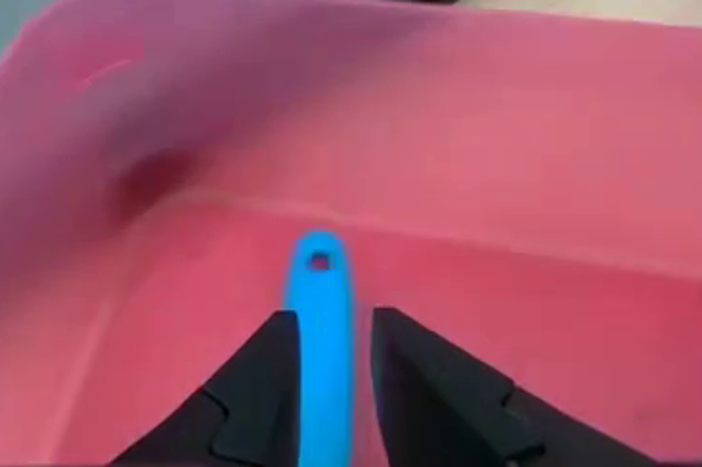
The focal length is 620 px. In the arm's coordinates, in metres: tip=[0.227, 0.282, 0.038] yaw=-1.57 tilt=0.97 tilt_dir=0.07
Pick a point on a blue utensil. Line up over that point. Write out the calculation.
Blue utensil: at (318, 286)
Going straight down, the gripper lands at: (330, 393)
Error right in the picture ≈ -0.002 m
Error up in the picture ≈ 0.027 m
Picture right, in the arm's axes = (cos(yaw), sin(yaw)) = (cos(-1.57), sin(-1.57)) = (0.001, -1.000)
Picture up, in the arm's axes = (-sin(yaw), cos(yaw)) = (1.000, 0.001)
Move = error right × picture right + error up × picture up = -0.002 × (0.001, -1.000) + 0.027 × (1.000, 0.001) = (0.027, 0.002) m
Goal = tip + move = (0.227, 0.282) + (0.027, 0.002) = (0.254, 0.284) m
Distance to move = √(0.027² + 0.002²) = 0.027 m
Lined up before moving (within 0.02 m)? 0.027 ≥ 0.02, so no
